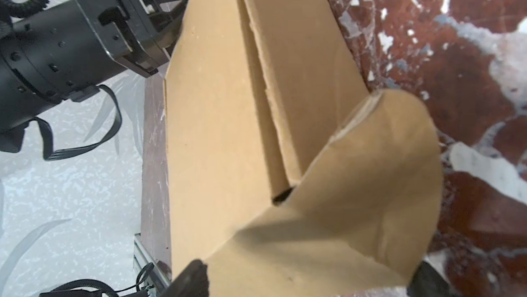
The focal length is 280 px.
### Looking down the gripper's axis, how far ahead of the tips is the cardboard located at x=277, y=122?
21 millimeters

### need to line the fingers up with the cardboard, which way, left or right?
Left

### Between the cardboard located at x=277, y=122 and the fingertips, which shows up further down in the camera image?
The fingertips

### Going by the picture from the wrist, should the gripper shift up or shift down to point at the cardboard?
Up

